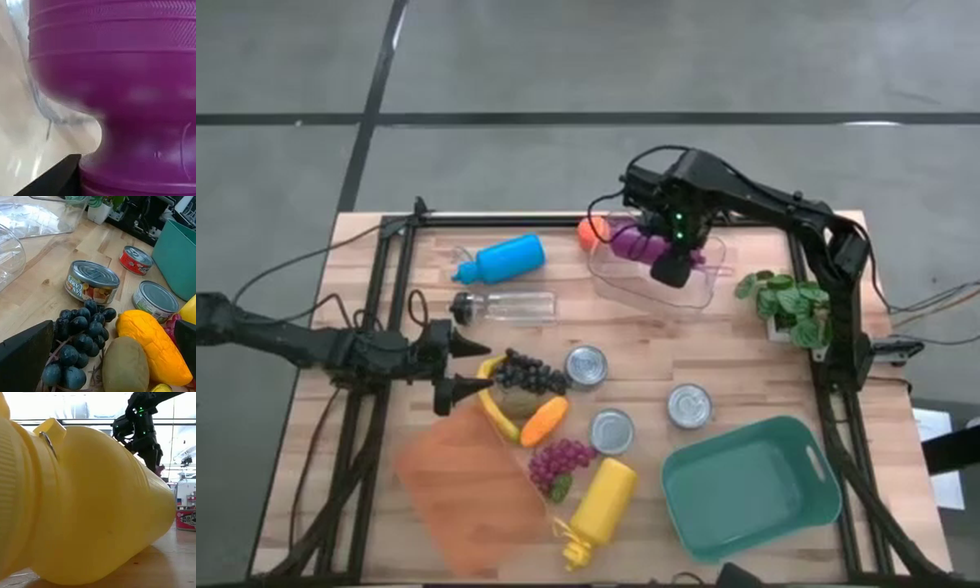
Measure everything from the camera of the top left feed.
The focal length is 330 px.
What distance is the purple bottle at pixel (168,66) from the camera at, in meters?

0.071 meters

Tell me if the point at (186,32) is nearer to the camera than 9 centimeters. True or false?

True

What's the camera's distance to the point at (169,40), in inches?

2.8 inches

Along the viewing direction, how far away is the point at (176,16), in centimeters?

7.0 centimeters

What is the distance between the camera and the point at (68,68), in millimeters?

81 millimeters

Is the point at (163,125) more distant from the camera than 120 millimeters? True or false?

False

